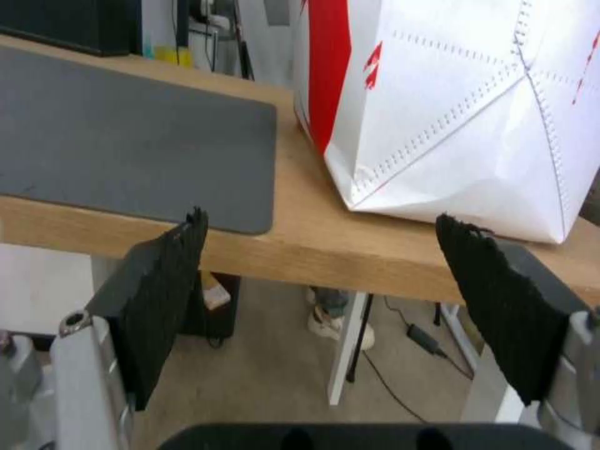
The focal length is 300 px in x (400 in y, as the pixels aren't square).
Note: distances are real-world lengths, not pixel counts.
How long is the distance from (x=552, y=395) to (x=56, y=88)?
463mm

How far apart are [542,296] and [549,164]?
18.8 cm

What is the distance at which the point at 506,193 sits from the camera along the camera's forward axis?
0.734 feet

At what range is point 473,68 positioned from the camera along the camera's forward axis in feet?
0.661

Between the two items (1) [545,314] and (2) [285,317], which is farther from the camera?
(2) [285,317]

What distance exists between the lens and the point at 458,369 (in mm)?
1321

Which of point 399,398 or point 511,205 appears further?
point 399,398

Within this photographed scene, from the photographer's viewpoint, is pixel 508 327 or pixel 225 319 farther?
pixel 225 319

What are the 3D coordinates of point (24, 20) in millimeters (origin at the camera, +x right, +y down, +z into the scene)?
(-523, -291, 579)

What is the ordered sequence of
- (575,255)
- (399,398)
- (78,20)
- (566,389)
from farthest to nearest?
(399,398), (78,20), (575,255), (566,389)

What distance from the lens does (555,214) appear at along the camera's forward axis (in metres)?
0.234

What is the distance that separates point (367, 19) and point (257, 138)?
174 mm

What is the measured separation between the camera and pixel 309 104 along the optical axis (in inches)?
10.48

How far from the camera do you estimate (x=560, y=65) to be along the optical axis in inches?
8.07

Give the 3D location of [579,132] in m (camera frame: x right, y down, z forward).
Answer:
(0.203, -0.051, 0.220)

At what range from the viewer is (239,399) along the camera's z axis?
3.313 feet

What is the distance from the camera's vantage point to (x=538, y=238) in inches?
9.55

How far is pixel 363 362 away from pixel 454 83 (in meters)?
1.136

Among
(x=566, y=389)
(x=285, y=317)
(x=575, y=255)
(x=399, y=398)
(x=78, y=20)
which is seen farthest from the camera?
(x=285, y=317)

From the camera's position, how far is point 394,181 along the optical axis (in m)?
0.216

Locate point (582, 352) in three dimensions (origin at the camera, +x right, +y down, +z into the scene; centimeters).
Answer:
(6.8, 2.3, 7.3)

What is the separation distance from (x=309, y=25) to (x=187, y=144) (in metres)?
0.137

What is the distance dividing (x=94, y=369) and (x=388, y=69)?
19.8 centimetres
